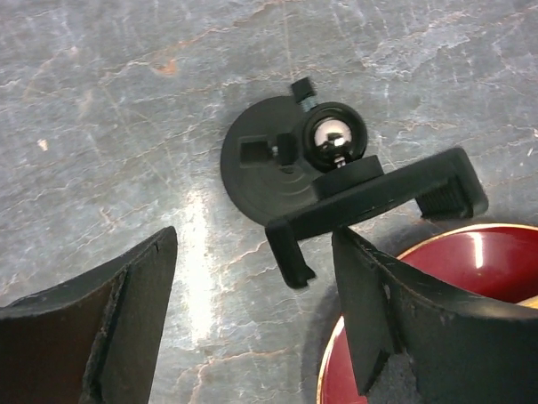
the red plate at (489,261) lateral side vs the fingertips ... right
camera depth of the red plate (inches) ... 12
